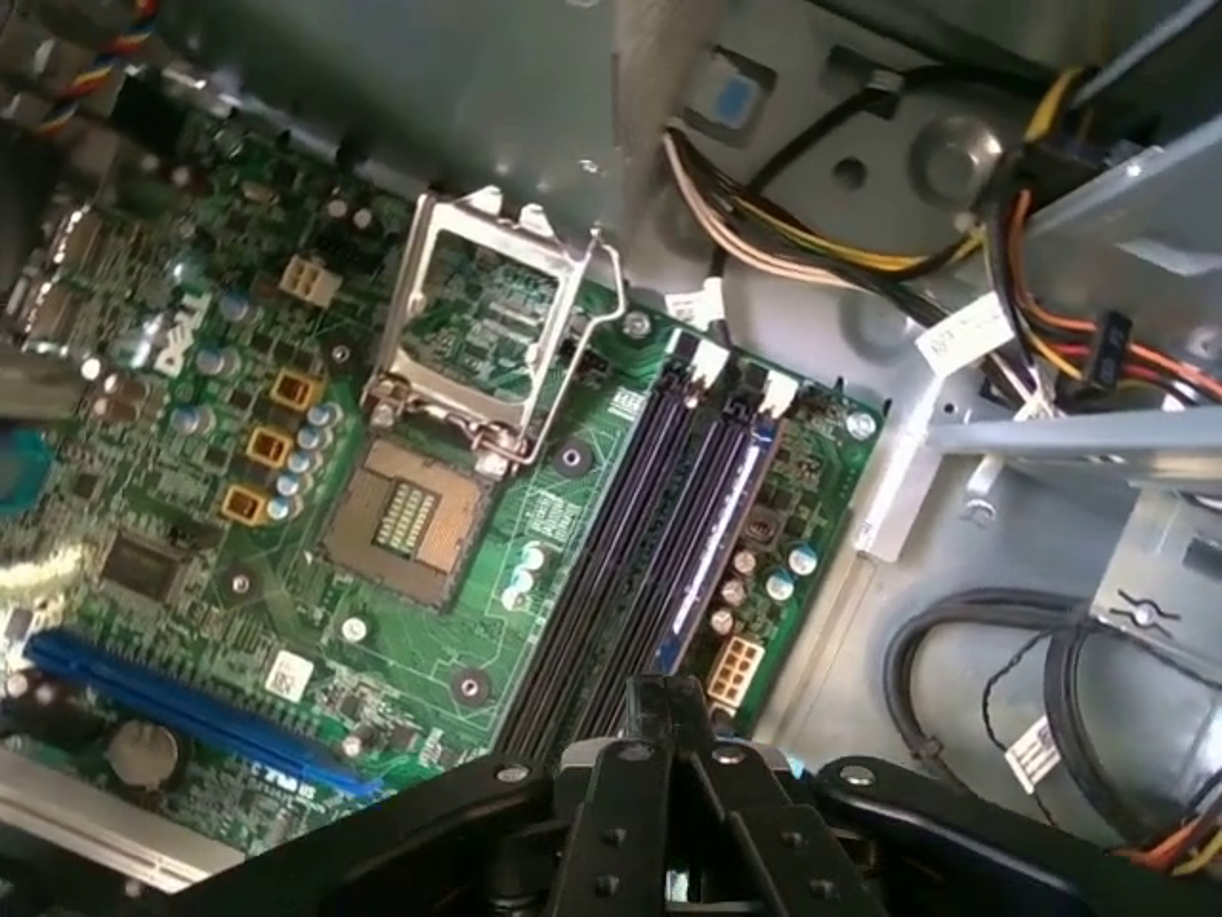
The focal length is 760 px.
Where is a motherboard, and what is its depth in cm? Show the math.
Position in the image: (392, 488)
Opposite edges: (80, 404), (767, 691)
Apparent size = √((767 − 80)² + (691 − 404)²) = 745 px
Actual size ≈ 22.3 cm
Distance from the camera = focal length × actual size / apparent size = 760 × 22.3 / 745 = 22.7 cm
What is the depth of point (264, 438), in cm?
22.0
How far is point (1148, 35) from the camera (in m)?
0.183
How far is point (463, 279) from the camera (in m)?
0.223
